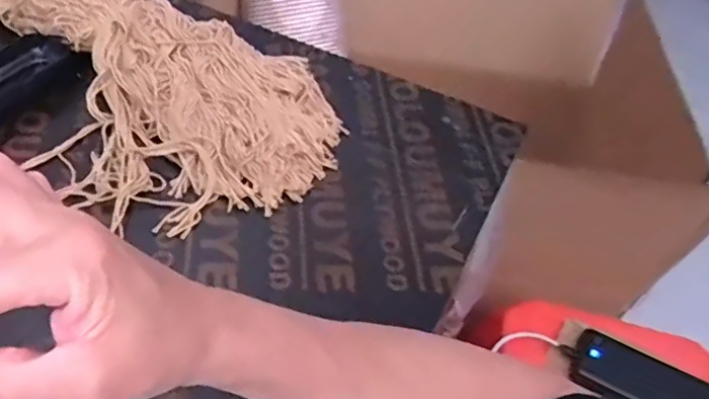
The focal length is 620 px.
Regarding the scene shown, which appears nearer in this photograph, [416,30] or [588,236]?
[588,236]

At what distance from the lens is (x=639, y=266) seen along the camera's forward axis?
0.863 meters

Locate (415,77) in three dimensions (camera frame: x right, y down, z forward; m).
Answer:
(0.120, -0.245, 1.261)

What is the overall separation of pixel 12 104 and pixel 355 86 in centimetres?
30.4

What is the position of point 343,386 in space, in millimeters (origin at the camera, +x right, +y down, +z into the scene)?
(-6, 89, 298)

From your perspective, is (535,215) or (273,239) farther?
(535,215)

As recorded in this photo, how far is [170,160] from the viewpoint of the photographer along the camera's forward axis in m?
0.486

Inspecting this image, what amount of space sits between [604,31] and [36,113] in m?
0.812

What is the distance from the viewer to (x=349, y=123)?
54.8 cm

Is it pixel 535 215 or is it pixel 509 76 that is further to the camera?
pixel 509 76

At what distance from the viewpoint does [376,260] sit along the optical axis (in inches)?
17.82

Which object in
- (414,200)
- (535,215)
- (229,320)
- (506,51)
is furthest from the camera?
(506,51)

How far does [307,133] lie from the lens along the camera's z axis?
50.2cm

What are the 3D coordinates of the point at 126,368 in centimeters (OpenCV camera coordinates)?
(-8.5, 6.3, 22.2)

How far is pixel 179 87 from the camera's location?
1.619 feet

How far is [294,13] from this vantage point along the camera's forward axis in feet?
3.555

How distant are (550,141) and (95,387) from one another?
1231 millimetres

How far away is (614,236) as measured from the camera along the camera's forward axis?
0.834 meters

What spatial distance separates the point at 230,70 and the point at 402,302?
24.2 cm

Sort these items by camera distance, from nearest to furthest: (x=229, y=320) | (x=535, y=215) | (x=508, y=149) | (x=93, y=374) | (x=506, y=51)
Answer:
1. (x=93, y=374)
2. (x=229, y=320)
3. (x=508, y=149)
4. (x=535, y=215)
5. (x=506, y=51)

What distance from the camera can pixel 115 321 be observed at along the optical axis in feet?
0.722

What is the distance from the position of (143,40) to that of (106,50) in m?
0.033

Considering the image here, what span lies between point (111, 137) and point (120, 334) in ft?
0.975
